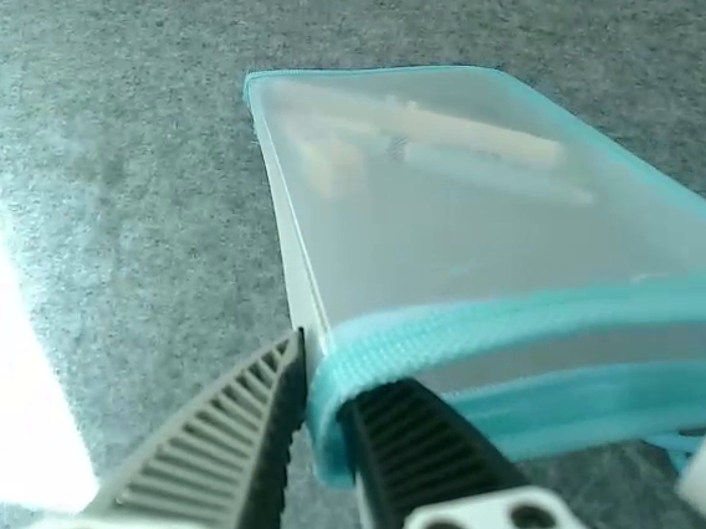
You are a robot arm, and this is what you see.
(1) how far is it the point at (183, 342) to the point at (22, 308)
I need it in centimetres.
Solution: around 6.9 cm
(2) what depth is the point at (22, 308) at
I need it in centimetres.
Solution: around 23.0 cm
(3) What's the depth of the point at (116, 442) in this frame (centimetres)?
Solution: around 20.5 cm
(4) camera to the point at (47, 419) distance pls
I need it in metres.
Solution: around 0.210 m
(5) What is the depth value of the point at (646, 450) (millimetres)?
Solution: around 205 mm
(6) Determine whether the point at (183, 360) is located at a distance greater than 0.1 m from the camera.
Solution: yes
